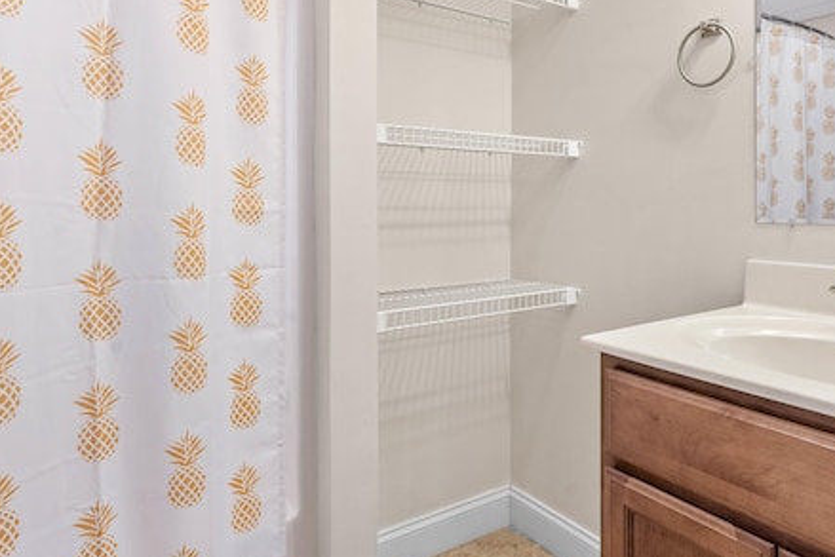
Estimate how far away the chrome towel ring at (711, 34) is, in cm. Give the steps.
Edges: (707, 19), (707, 89)
Real size ≈ 17.7 cm
Size in pixels = 89 − 19 = 70 px
Focal length ≈ 570 px
Depth = focal length × real size / size in pixels = 570 × 17.7 / 70 = 144.1 cm
